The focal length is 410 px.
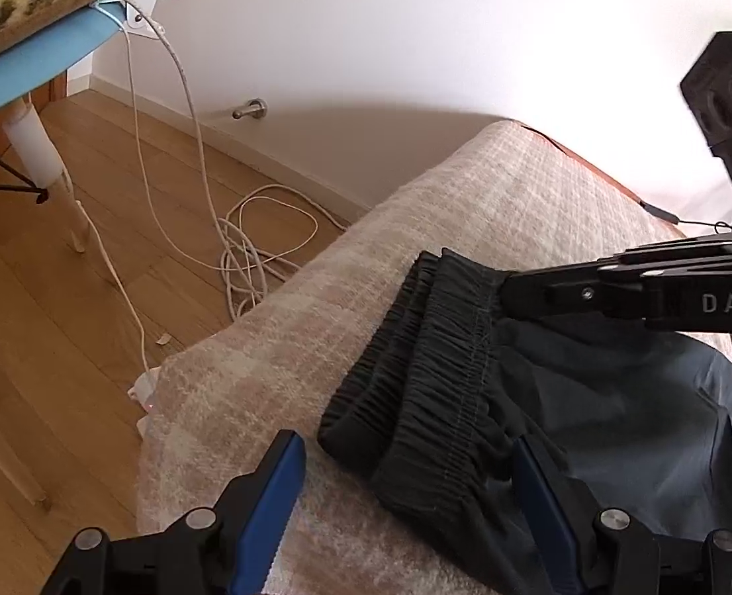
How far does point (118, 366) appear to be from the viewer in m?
0.47

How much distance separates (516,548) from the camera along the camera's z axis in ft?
0.31

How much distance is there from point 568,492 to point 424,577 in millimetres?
57

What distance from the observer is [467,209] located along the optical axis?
10.26 inches

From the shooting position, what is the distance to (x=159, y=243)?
0.64 meters

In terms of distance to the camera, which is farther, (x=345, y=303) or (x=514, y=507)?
(x=345, y=303)

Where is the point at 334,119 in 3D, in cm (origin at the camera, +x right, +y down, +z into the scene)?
(-6.6, -34.5, 73.4)

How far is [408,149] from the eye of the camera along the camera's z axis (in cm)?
70.7

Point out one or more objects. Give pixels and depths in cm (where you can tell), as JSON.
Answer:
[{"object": "leopard-print cushion", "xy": [10, 5]}, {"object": "pants", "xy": [439, 376], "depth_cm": 12.6}, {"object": "beige checked towel", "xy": [340, 283], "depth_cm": 18.0}]

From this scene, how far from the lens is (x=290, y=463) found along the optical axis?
10.1 cm

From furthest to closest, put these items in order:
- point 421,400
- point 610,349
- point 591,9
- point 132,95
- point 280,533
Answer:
point 132,95, point 591,9, point 610,349, point 421,400, point 280,533

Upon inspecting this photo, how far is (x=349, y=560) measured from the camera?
4.24 inches

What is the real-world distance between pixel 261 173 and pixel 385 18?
0.43 meters

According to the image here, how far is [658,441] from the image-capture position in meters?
0.14

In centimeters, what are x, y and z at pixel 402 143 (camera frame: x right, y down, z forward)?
(6.1, -28.2, 70.5)

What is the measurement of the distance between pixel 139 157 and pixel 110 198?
0.524ft

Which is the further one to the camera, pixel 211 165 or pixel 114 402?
pixel 211 165

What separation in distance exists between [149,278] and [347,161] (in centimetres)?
43.0
